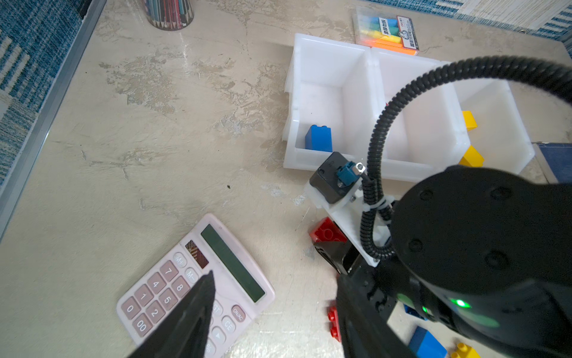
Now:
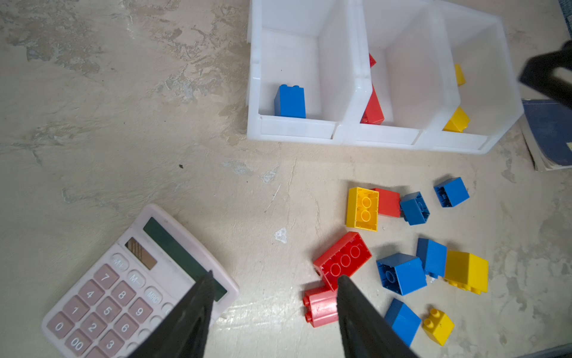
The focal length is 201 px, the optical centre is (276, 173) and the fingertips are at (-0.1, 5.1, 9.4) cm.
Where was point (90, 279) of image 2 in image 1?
[156, 272]
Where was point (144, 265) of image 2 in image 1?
[198, 264]
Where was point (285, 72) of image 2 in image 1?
[315, 115]
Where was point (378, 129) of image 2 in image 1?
[395, 164]
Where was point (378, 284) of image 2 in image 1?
[401, 310]
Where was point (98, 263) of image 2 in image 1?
[163, 259]
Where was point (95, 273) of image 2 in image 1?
[160, 267]
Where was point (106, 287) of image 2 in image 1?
[168, 280]
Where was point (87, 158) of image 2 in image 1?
[160, 176]
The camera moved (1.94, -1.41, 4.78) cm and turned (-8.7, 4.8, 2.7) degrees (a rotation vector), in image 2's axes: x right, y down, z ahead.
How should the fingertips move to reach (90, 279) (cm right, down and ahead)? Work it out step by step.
Match in image 1: (156, 272)
Lens distortion: small
Without the rotation = (156, 272) rotated by (8.7, -4.8, -2.7) degrees = (145, 246)
Parallax in x = 145 - 90 = 55 px
Pixels from centre = 145 - 276 = -131 px
Depth = (focal length * move right - pixels from centre * move ahead) / parallax = (201 * 1.94 - (-131) * 4.78) / 55 = (389.94 - (-626.18)) / 55 = 1016.12 / 55 = 18.5 cm
Right of the camera: about -17.1 cm
Down from the camera: about 9.3 cm
Offset = (right, down, depth) - fingertips = (-17.1, 9.3, 18.5) - (-0.1, 5.1, 9.4) = (-17.0, 4.2, 9.1) cm
Would the fingertips close on that exact spot? no
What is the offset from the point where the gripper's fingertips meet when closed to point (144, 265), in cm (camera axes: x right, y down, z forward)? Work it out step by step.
Match in image 1: (198, 264)
Lens distortion: small
Without the rotation = (198, 264) rotated by (8.7, -4.8, -2.7) degrees = (187, 236)
Parallax in x = 187 - 144 = 43 px
Pixels from centre = 187 - 276 = -89 px
Depth = (focal length * move right - pixels from centre * move ahead) / parallax = (201 * 1.94 - (-89) * 4.78) / 43 = (389.94 - (-425.42)) / 43 = 815.36 / 43 = 19.0 cm
Right of the camera: about -12.4 cm
Down from the camera: about 8.2 cm
Offset = (right, down, depth) - fingertips = (-12.4, 8.2, 19.0) - (-0.1, 5.1, 9.4) = (-12.3, 3.1, 9.6) cm
Would the fingertips close on that exact spot? no
